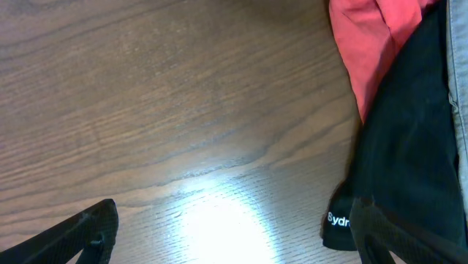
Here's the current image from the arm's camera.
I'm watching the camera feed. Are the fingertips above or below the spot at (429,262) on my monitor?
above
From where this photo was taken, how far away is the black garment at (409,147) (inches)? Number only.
9.0
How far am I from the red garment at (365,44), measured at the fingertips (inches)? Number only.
8.5
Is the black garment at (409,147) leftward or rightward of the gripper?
right
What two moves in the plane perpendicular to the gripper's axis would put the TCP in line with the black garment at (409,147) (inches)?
right by 6.8, down by 1.5
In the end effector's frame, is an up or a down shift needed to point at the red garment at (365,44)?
up
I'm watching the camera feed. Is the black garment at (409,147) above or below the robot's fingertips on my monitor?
above
